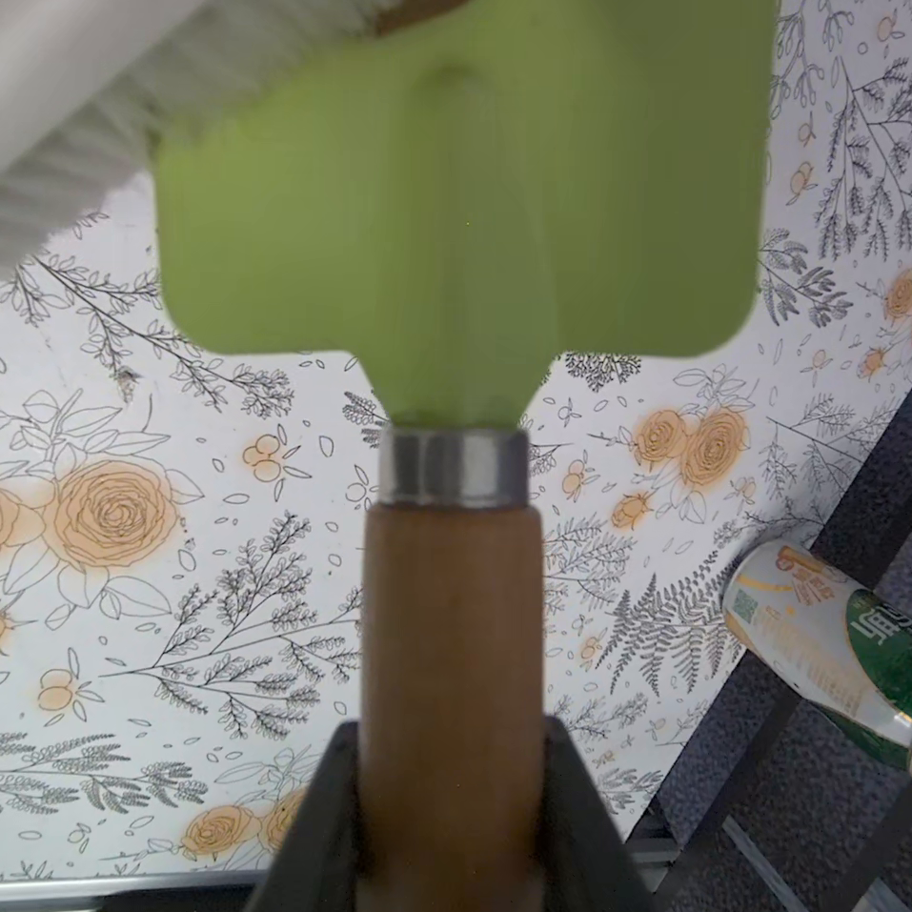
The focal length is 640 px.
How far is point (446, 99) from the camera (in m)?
0.071
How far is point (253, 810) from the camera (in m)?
0.292
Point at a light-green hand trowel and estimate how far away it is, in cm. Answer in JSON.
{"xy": [597, 127], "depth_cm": 7.7}
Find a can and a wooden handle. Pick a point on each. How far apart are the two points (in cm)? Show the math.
Can: at (895, 686), depth ≈ 30.0 cm
Wooden handle: at (450, 726), depth ≈ 6.4 cm
Difference in the image plane ≈ 23.2 cm
Depth difference = 30.0 − 6.4 = 23.6 cm
Straight-line distance = √(difference in the image plane² + depth difference²) = √(23.2² + 23.6²) = 33.1 cm
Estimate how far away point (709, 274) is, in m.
0.083
